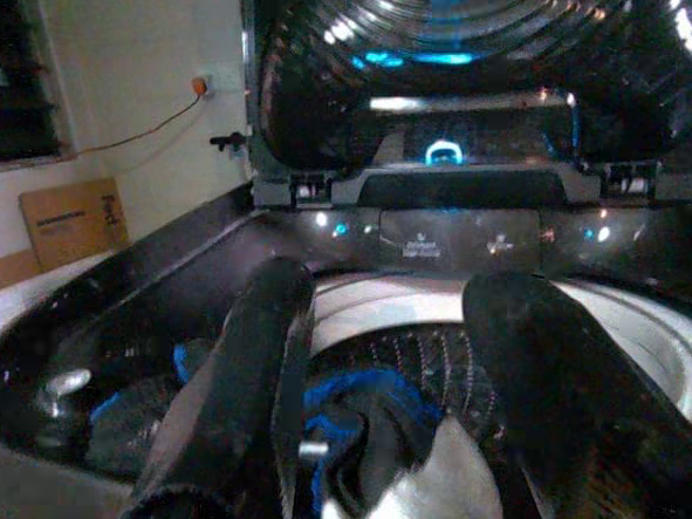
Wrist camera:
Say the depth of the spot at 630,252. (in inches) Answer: 17.9
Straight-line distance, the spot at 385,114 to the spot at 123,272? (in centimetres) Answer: 29.3
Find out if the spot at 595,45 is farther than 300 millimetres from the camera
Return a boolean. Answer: True
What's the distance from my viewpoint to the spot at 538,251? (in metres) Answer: 0.492
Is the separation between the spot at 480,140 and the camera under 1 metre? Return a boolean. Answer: True
